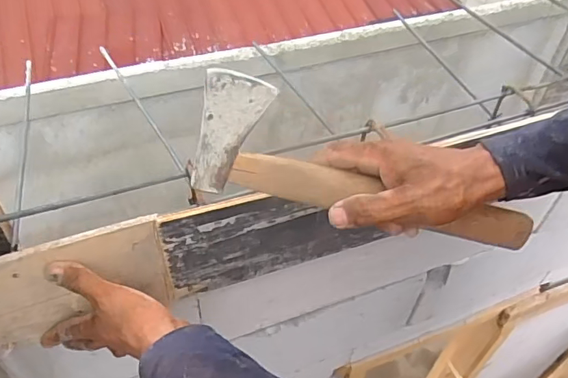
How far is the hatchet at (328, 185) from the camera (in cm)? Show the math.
Opposite edges: (190, 163), (534, 226)
Physical size ≈ 30.8 cm
Size in the image = sqrt((534 - 190)^2 + (226 - 163)^2) = 350 px
Focal length ≈ 490 px
Distance from the camera = focal length * physical size / size in the image = 490 * 30.8 / 350 = 43.1 cm
